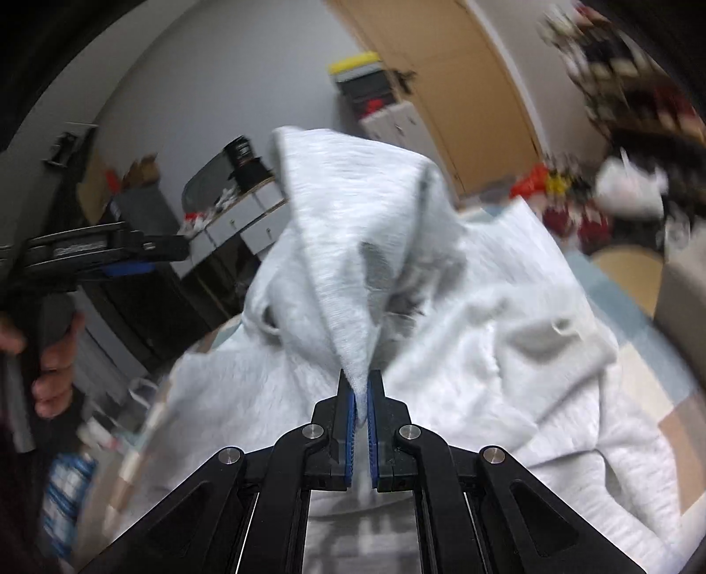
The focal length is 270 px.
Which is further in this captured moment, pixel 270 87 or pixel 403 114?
pixel 270 87

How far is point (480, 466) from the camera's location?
2.41 inches

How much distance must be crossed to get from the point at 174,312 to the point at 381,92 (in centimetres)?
194.5

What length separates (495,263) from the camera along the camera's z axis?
199mm

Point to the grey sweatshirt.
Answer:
[397, 283]

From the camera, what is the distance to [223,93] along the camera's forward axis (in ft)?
4.202

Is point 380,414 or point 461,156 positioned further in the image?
point 461,156

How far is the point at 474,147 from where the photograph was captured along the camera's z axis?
1.481 metres

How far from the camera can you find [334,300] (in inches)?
4.62

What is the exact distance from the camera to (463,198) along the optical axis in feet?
5.418

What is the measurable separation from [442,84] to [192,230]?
1.851 metres

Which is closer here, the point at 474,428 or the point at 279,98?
the point at 474,428

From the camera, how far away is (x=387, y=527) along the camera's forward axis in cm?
10.8

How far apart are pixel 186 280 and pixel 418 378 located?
1.911 metres

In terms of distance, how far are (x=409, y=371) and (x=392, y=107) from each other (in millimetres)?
1284

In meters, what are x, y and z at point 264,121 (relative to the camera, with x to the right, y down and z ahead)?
(-0.639, -1.228, 1.419)

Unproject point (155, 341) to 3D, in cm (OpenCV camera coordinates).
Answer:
(-180.2, 30.7, 186.5)

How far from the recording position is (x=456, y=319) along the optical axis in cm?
16.6
